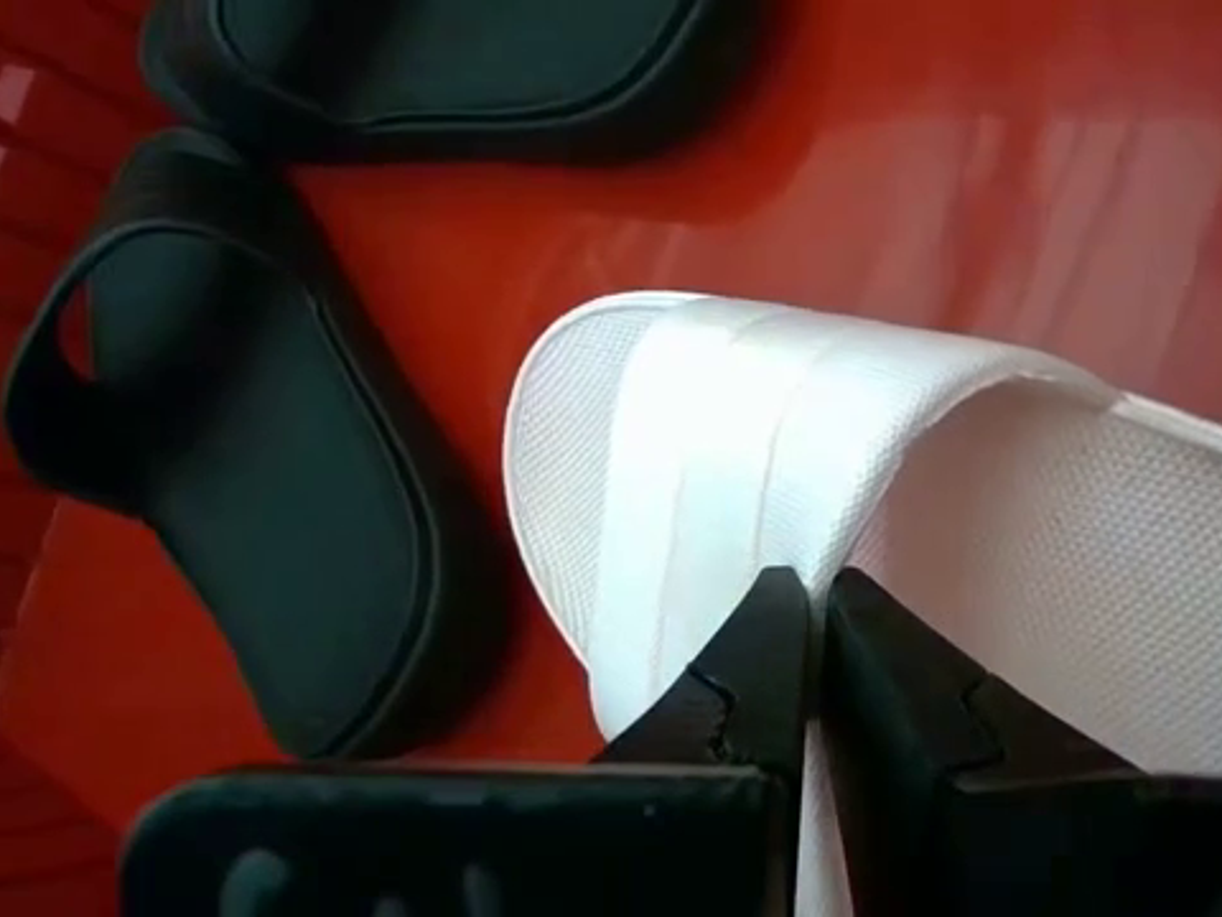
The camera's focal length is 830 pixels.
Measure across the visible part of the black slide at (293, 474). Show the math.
Real size ≈ 16.0 cm
Edge pixels: (84, 246), (485, 684)
Apparent size = √((485 - 84)² + (684 - 246)²) = 594 px
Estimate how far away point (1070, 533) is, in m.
0.149
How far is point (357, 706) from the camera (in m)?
0.207
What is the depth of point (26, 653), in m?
0.321
